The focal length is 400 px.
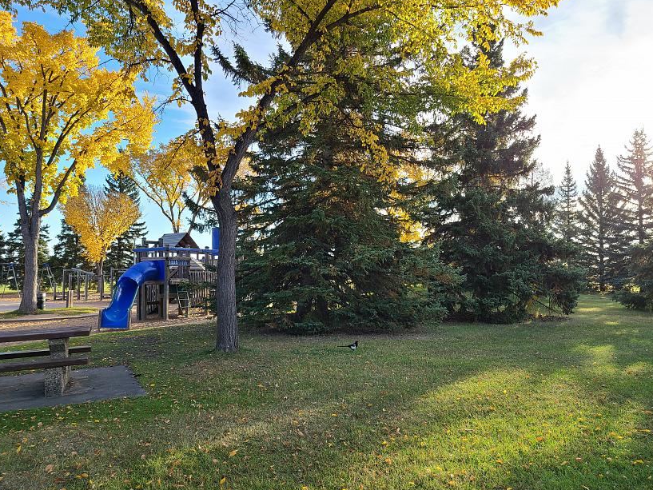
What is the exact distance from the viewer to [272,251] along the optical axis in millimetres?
10431

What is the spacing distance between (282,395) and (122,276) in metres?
9.99

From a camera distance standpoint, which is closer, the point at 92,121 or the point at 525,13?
the point at 525,13

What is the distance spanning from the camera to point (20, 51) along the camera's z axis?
15627mm

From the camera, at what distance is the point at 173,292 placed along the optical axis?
18.0m

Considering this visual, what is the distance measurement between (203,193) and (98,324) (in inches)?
231

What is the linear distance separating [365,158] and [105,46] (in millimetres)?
6902

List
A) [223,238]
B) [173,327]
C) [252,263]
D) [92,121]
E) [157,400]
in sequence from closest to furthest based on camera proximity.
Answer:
1. [157,400]
2. [223,238]
3. [252,263]
4. [173,327]
5. [92,121]

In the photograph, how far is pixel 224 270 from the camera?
26.7 feet

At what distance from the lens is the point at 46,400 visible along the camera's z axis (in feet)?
17.5

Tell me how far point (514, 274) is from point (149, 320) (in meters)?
13.0

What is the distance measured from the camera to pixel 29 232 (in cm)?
1697

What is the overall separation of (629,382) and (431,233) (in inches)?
367

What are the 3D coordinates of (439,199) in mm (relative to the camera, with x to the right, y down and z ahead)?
(3916, -1573, 13809)

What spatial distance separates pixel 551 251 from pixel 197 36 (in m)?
12.6

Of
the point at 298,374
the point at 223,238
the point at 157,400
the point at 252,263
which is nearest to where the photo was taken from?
the point at 157,400

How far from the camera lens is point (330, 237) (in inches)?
444

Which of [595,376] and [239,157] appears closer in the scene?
[595,376]

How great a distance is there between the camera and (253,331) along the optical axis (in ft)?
37.9

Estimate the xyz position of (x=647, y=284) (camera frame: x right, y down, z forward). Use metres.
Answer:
(14.28, 1.78, 17.39)

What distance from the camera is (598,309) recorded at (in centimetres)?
1845

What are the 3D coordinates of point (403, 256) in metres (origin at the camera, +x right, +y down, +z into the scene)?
(2.14, 0.32, 11.09)
